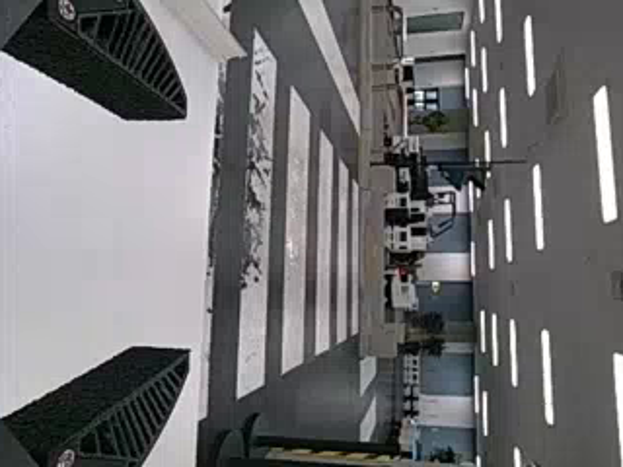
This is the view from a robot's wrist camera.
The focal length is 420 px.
### Distance between the surface at (421,368) and the surface at (557,331) please
Use m. Tell me briefly.
Straight-line distance, the surface at (421,368) to the surface at (557,331): 8.64 m.

### I'm trying to figure out how much farther back the surface at (421,368) is than the surface at (197,53). Any idea in m? Tell me briefly.
The surface at (421,368) sits deeper in the scene than the surface at (197,53), by 12.64 m.

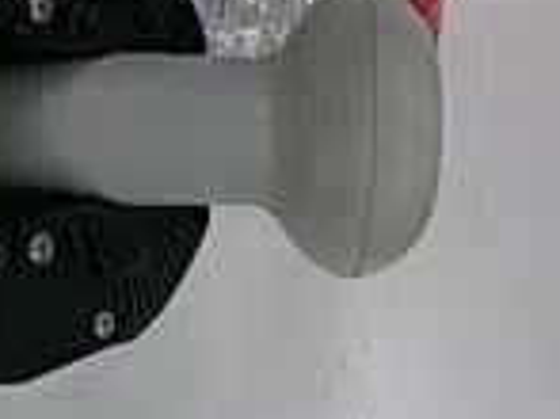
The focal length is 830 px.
### Distance between the surface at (550,78) and the surface at (280,257) please
Use m. Tell me briefly.
Straight-line distance, the surface at (550,78) to the surface at (280,257): 0.18 m.

### I'm trying to figure out how much farther back the surface at (542,169) is than the surface at (268,272). Any idea in m? Tell me briefly.
The surface at (542,169) sits deeper in the scene than the surface at (268,272), by 0.06 m.

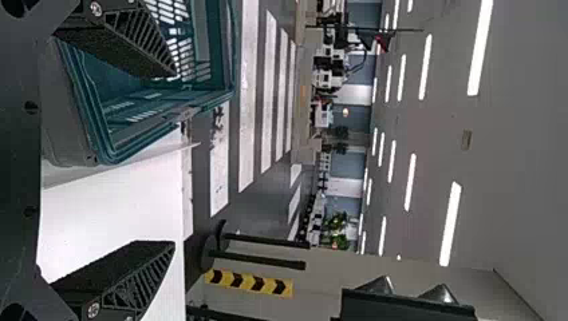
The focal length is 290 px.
### Distance between the surface at (480,244) and the surface at (442,109) please
Use m. Tell me briefly.
Straight-line distance, the surface at (480,244) to the surface at (442,109): 2.36 m.

### I'm trying to figure out how much farther back the surface at (442,109) is than the surface at (221,228). Any idea in m? Tell me briefly.
The surface at (442,109) sits deeper in the scene than the surface at (221,228), by 1.81 m.

